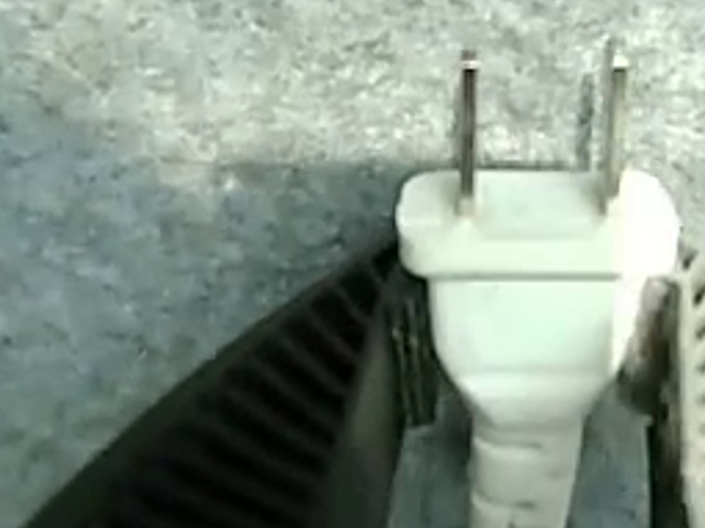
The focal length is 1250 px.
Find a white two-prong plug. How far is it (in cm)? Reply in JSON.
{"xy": [534, 258], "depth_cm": 11.3}
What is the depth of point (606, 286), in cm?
11.4
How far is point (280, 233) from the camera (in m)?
0.126
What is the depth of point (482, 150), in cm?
12.4
